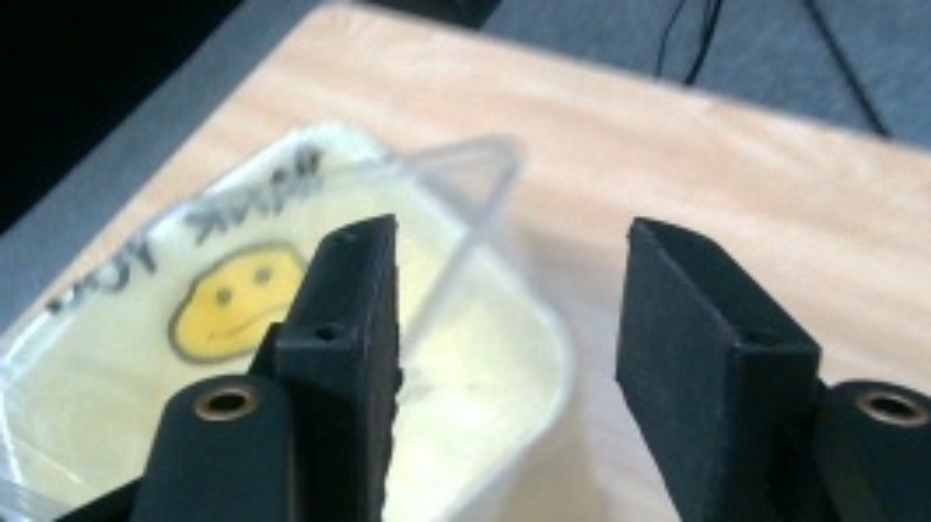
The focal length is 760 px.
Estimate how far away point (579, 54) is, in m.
1.342
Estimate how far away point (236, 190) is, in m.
0.298
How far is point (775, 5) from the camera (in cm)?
126.7
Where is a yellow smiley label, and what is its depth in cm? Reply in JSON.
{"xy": [239, 299], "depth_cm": 31.7}
